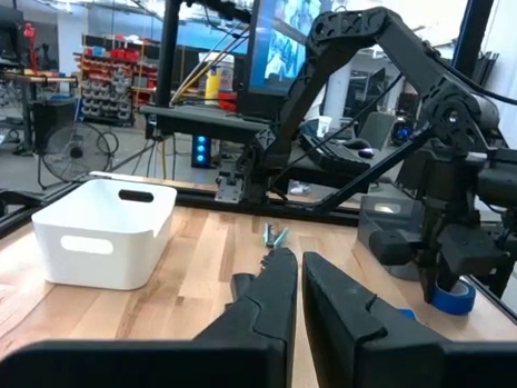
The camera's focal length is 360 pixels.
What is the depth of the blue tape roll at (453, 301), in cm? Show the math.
Physical size ~ 5.5 cm
Edges: (434, 293), (473, 300)
Size in pixels = sqrt((473 - 434)**2 + (300 - 293)**2) = 40 px
Depth = focal length * physical size / size in pixels = 360 * 5.5 / 40 = 49.5 cm
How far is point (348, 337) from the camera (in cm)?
6.4
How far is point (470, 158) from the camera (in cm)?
42.0
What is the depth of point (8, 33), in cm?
308.9
